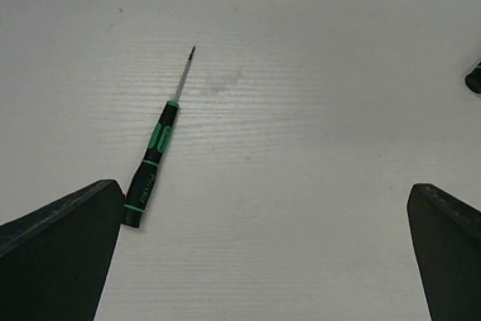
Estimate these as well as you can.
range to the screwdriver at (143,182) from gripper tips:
0.23 metres
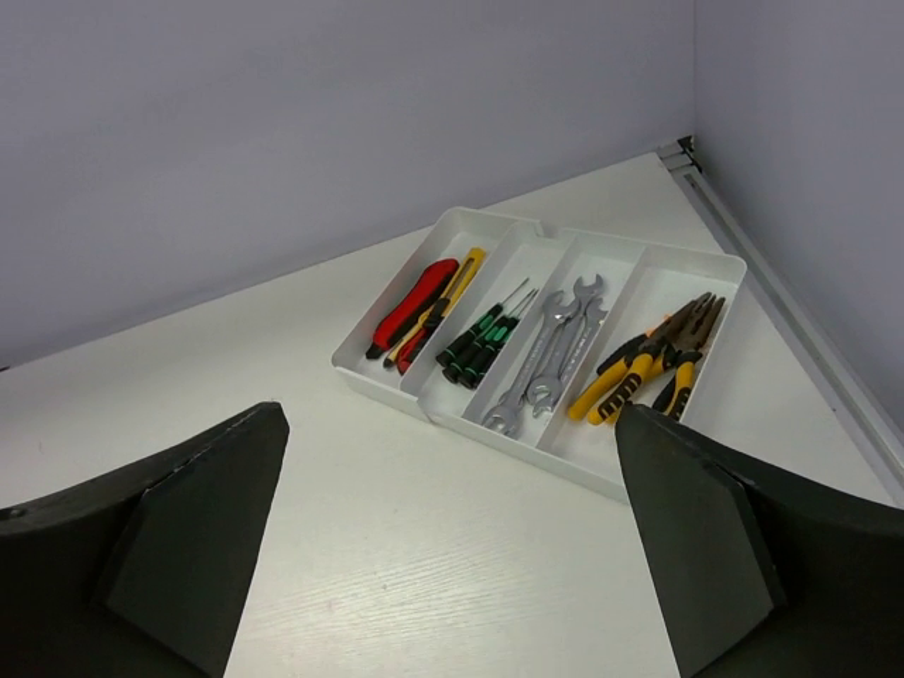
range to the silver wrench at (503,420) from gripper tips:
0.39 metres
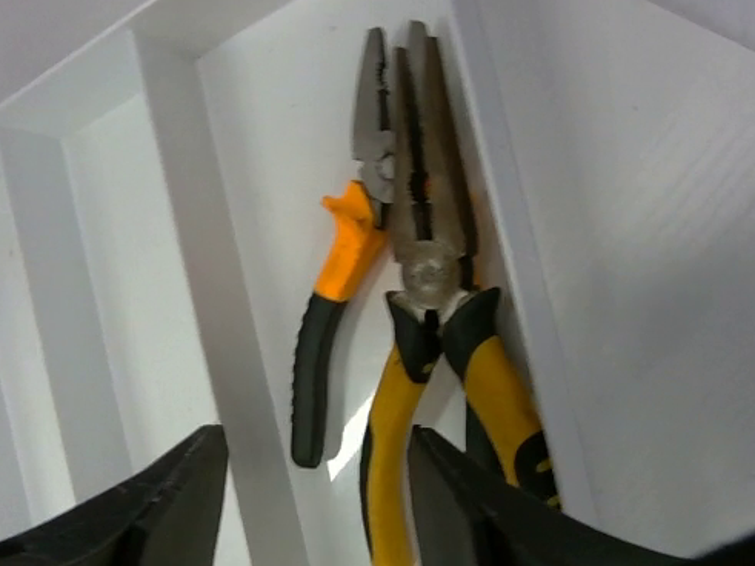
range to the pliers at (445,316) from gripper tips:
0.05 metres
